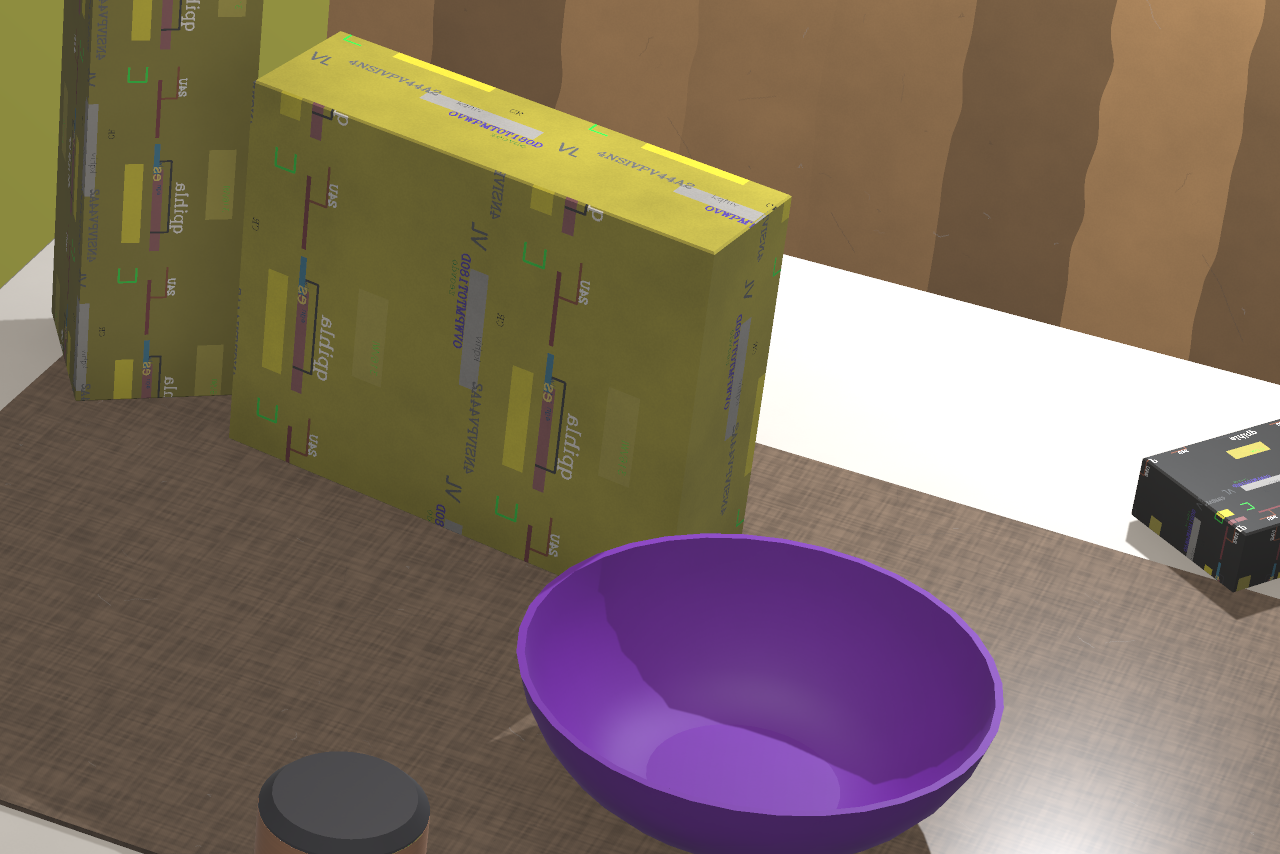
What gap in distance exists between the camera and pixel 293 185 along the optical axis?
1571 millimetres

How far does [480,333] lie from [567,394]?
4.3 cm

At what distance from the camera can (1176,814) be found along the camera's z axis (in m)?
1.493

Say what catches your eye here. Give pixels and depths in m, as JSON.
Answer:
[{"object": "bowl", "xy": [756, 693], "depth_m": 1.515}]

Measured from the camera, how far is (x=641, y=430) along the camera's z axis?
1.532 m

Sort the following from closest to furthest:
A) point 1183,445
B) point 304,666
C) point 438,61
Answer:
point 304,666 → point 1183,445 → point 438,61

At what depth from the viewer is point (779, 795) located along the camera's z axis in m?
1.468

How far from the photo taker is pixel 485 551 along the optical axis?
1594 mm

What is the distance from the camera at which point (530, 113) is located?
1.562 m

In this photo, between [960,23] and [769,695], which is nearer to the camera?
[769,695]

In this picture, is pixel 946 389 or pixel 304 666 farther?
pixel 946 389

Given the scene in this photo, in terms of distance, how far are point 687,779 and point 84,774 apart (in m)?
0.220

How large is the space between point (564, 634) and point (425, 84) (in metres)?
0.238

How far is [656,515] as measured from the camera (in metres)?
1.546

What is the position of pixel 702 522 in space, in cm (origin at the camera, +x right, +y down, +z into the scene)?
(2.5, 3.7, 156.5)

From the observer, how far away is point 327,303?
1587 mm

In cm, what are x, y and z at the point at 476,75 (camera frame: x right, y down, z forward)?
(-8.5, -18.3, 207.1)

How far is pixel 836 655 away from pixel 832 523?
0.133m
